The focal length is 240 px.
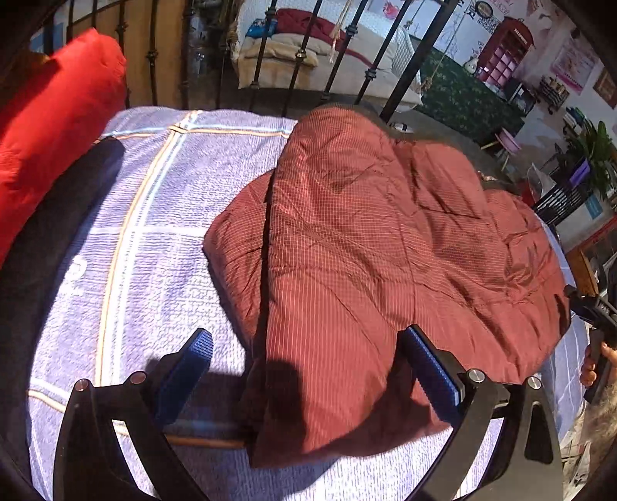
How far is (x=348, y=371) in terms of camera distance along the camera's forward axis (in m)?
0.10

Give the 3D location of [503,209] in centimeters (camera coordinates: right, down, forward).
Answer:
(25.0, -6.6, 22.3)

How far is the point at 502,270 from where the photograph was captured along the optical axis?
0.16 m

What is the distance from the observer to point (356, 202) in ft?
0.51

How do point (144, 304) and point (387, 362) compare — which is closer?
point (387, 362)

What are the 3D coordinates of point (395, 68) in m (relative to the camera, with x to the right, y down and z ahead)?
(0.613, -1.358, 1.177)

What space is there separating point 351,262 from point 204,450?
162 mm

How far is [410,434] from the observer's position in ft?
0.33

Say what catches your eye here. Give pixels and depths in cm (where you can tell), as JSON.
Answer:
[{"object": "black iron bed rail", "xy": [299, 56], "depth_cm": 50.8}, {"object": "lilac checked cover", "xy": [154, 231], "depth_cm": 17.7}, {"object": "dark red quilted jacket", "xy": [386, 251], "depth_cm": 14.4}, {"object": "red garment", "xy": [50, 108]}]

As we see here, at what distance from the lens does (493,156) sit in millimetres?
2156

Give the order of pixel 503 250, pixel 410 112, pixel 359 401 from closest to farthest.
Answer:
pixel 359 401
pixel 503 250
pixel 410 112

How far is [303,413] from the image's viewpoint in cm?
8.7

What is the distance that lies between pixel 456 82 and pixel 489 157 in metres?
1.07

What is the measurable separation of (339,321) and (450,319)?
0.277ft

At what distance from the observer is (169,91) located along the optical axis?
0.55 metres

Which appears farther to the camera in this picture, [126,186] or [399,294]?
[126,186]

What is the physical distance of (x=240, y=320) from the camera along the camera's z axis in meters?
0.13

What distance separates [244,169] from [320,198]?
0.12m
